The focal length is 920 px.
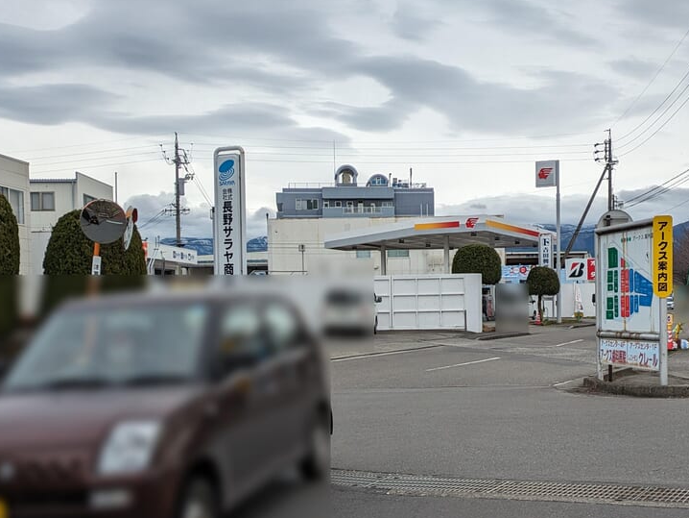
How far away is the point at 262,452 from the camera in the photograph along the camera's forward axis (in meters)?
0.70

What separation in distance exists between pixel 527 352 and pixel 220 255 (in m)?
25.2

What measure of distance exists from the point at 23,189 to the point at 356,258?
108 ft

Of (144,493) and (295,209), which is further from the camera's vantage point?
(295,209)

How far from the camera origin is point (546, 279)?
45476 millimetres

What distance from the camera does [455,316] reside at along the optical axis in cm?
619

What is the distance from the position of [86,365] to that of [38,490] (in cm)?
9

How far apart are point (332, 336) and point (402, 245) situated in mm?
2208

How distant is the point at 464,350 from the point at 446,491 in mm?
17070

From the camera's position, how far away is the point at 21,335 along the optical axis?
2.10 ft

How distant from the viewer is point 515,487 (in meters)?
9.11

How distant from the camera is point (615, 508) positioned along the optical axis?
8215mm

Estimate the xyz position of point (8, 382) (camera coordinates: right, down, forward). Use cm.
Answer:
(-22, 8, 61)

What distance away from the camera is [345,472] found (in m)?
10.0

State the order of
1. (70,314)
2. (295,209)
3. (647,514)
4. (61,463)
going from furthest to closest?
1. (647,514)
2. (295,209)
3. (70,314)
4. (61,463)

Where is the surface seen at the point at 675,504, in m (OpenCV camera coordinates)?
(3.05, 2.25, 8.20)

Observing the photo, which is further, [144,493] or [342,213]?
[342,213]

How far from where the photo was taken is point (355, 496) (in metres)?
9.04

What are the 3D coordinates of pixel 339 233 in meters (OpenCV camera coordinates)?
(-0.02, -0.09, 3.35)

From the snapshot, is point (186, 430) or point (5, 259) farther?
point (5, 259)

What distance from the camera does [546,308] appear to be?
53679mm

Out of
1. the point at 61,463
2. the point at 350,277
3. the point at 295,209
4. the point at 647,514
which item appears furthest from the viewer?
the point at 647,514

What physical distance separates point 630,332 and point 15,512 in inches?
625
